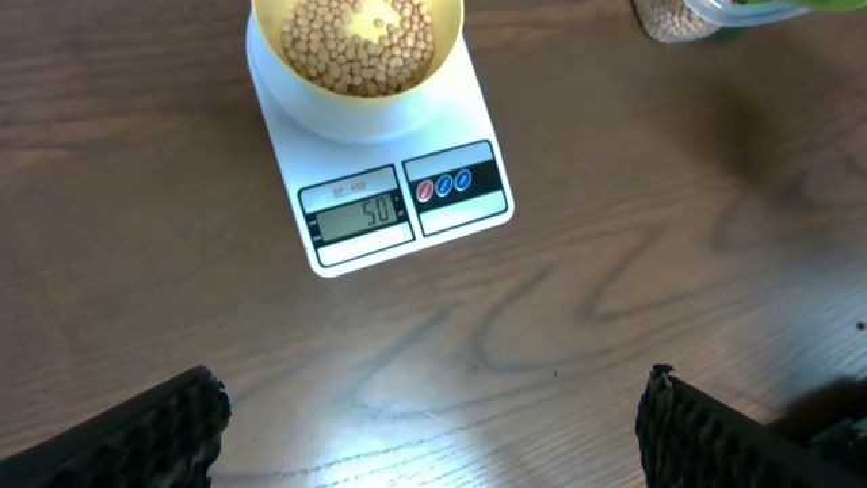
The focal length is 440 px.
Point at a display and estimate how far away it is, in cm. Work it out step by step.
Pixel: (362, 216)
Opposite edges: (320, 228), (393, 207)
Span in the image = √((393 − 320)² + (228 − 207)²) = 76 px
Real span ≈ 5.1 cm
Depth = focal length × real span / span in the image = 440 × 5.1 / 76 = 29.5 cm
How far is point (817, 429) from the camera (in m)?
0.380
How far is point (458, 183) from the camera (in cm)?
31.7
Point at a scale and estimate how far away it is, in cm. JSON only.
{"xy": [393, 195], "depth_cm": 30.6}
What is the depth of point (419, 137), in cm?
31.0
